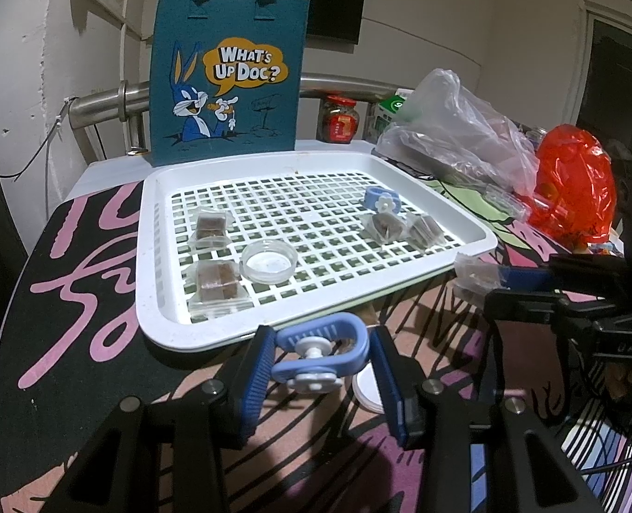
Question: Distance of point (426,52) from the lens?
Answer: Its depth is about 163.2 cm.

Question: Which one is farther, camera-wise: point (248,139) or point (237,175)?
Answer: Point (248,139) is further.

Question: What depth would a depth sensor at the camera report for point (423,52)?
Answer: 162.8 cm.

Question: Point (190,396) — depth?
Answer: Estimated at 7.0 cm.

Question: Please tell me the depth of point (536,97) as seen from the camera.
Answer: The depth is 151.8 cm.

